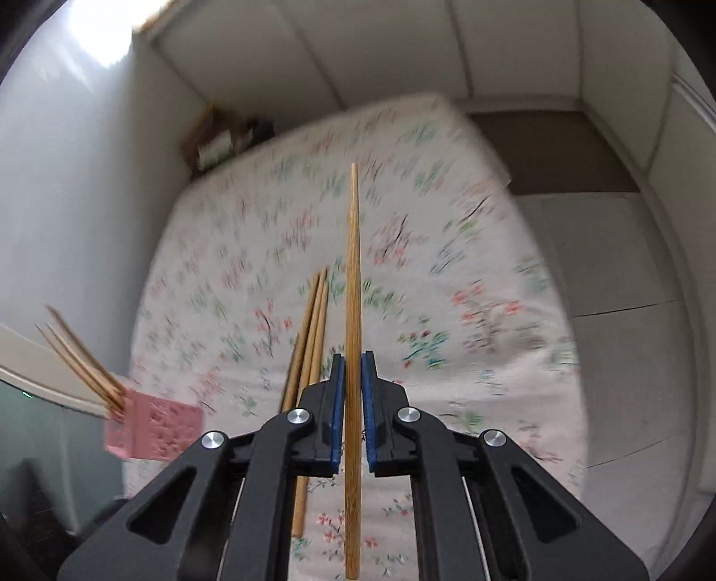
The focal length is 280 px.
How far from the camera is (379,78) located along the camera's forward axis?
2.023ft

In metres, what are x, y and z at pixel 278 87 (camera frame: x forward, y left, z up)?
(0.645, 0.231, 0.638)

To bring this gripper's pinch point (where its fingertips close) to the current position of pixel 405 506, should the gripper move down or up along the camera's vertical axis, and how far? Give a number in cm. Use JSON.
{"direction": "down", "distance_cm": 12.0}

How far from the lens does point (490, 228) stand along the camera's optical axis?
220 mm

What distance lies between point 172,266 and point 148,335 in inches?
5.05

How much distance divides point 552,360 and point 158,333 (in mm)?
498

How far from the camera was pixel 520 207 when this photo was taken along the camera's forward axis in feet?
1.784

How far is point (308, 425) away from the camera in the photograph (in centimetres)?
7.5

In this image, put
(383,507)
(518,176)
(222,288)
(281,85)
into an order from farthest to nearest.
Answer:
(281,85)
(518,176)
(222,288)
(383,507)

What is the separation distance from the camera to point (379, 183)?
0.955 feet

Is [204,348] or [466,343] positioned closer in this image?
[466,343]

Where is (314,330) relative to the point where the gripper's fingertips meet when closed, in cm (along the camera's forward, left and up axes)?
(11.9, 3.7, 0.5)

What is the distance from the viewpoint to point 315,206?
316mm

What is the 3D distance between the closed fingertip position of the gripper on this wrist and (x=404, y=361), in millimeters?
90

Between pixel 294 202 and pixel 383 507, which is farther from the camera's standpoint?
pixel 294 202

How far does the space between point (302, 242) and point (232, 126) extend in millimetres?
570

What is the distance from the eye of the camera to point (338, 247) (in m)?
0.278

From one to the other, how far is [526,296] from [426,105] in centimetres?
30.4

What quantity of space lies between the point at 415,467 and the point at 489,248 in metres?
0.201

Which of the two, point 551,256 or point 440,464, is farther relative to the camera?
point 551,256

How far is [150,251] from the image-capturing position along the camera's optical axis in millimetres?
540

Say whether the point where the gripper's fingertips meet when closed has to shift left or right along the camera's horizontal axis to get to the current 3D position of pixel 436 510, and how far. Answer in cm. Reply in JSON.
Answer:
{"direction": "right", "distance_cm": 1.6}

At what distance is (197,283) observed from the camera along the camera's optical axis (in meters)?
0.357

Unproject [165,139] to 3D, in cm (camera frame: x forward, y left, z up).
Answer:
(55.0, 53.3, 44.3)

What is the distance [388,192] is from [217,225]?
0.916 ft

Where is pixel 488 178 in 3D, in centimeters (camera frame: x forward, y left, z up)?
(24.3, -14.0, 12.2)

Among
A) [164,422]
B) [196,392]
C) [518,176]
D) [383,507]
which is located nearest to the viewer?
[383,507]
